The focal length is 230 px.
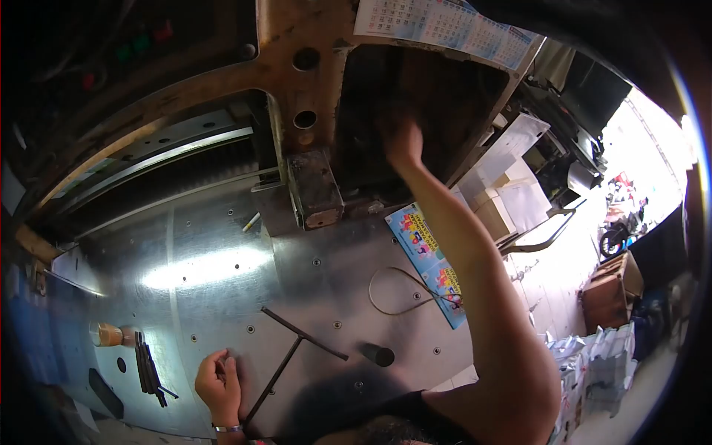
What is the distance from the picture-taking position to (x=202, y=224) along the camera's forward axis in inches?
17.99

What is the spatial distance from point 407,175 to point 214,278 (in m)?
0.439

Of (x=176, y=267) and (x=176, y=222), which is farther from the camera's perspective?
(x=176, y=222)

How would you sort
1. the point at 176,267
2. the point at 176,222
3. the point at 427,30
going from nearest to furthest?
the point at 427,30 → the point at 176,267 → the point at 176,222

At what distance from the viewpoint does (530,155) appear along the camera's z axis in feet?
3.648

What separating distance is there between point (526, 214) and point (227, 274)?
3.469 feet

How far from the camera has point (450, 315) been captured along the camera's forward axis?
1.452 ft

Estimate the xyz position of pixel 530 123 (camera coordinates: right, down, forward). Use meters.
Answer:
(0.387, -0.214, 0.341)

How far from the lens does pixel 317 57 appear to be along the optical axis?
206mm

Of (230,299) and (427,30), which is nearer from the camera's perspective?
(427,30)

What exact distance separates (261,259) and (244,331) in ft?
0.507

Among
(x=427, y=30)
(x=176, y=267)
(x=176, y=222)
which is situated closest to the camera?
(x=427, y=30)

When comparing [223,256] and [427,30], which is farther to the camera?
[223,256]

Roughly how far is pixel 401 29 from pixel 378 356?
1.443ft

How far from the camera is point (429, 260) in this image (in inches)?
19.50

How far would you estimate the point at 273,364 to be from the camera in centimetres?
35.9

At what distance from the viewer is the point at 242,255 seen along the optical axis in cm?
44.7

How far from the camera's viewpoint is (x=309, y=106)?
269mm

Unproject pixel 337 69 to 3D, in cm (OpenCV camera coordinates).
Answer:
(-1.4, -18.2, 22.9)

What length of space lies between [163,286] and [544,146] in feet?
6.093

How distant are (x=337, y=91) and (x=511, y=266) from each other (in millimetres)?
1672

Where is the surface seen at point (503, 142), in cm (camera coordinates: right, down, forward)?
(33.8, -17.7, 39.8)

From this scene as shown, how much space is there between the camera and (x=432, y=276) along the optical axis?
1.570ft
